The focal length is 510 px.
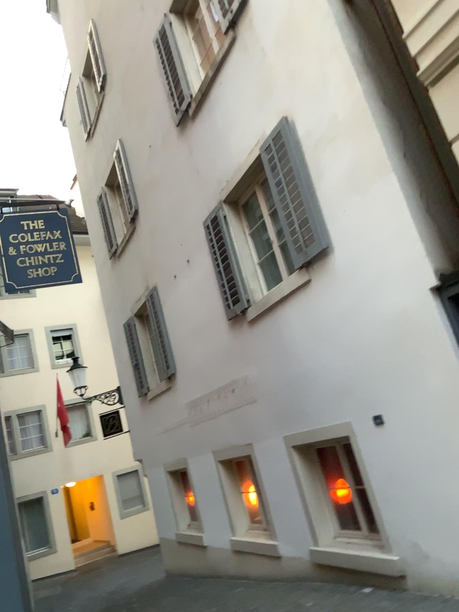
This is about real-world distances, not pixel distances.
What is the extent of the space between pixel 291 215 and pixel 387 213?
3.85 feet

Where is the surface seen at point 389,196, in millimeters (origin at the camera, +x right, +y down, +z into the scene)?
(1252, -803, 3930)

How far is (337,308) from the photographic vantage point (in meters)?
4.59

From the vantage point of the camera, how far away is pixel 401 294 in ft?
12.9

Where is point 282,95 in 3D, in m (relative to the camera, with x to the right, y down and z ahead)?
(0.52, -1.98, 4.92)

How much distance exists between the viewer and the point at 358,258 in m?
4.30

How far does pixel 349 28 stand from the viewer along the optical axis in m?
4.33

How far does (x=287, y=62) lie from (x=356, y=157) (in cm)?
134

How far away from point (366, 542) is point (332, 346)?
186cm

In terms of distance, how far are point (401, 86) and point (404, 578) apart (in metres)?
4.15

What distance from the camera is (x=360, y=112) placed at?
13.4ft

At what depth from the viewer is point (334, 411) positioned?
478 cm

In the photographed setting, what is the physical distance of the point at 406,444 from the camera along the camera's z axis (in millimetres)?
4055

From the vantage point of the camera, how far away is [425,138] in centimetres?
409

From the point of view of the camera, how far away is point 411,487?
405 cm

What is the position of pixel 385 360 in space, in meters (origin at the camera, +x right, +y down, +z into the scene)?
(1.29, 0.50, 4.16)
